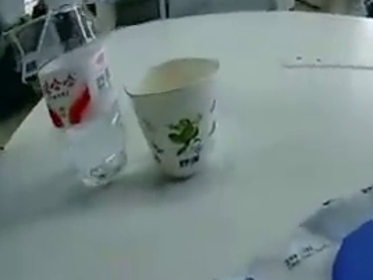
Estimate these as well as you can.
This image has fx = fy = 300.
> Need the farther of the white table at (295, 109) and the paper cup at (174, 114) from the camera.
The white table
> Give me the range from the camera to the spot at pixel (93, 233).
~21.5 cm
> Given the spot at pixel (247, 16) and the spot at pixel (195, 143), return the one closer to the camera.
The spot at pixel (195, 143)
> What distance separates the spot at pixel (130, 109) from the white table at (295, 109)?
~20.7 cm
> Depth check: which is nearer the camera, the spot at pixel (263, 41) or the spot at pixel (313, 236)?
The spot at pixel (313, 236)
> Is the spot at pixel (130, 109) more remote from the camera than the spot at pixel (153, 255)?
Yes
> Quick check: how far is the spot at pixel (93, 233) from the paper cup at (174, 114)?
~10.6 cm
